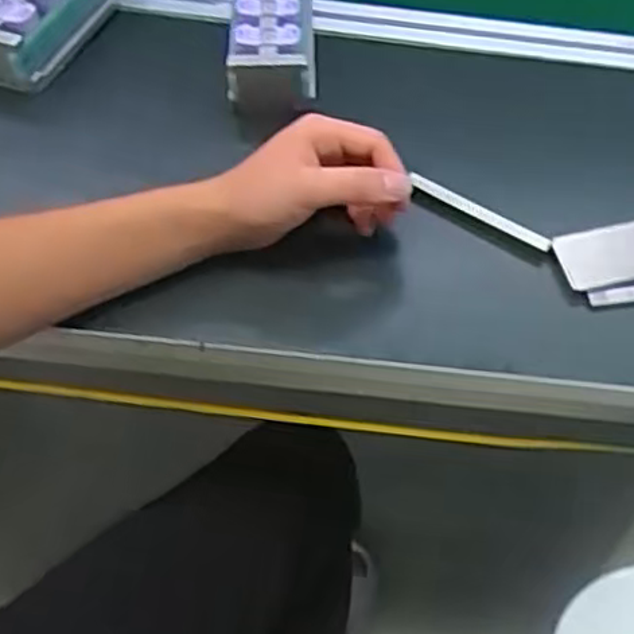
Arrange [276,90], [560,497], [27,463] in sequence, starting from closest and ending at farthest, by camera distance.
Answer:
[276,90] → [560,497] → [27,463]

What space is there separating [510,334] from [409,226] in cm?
9.6

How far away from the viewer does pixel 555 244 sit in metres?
0.505

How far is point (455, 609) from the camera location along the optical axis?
1.144 metres

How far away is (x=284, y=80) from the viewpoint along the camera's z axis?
56.2 centimetres

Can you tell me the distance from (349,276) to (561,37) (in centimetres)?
29.6

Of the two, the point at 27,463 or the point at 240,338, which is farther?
the point at 27,463

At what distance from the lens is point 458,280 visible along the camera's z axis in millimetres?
508

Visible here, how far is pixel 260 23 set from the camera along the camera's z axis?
1.899ft

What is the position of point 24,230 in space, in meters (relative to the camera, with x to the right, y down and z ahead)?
(-0.150, -0.048, 0.468)

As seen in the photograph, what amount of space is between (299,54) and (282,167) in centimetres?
13.6

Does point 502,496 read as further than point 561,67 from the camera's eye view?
Yes

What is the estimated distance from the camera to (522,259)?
509 millimetres

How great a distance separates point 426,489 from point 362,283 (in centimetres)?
51.3

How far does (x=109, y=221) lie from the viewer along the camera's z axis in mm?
477

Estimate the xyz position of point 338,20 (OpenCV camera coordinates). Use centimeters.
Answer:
(1.8, -24.0, 65.2)

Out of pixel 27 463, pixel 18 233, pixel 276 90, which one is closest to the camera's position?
pixel 18 233

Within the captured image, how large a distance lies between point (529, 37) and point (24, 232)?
40.2cm

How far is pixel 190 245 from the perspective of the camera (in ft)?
1.612

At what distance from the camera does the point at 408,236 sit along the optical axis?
1.708 ft

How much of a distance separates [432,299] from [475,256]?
0.135ft

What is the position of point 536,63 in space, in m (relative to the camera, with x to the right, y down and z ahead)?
(0.175, -0.203, 0.624)

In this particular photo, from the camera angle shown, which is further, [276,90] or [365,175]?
[276,90]
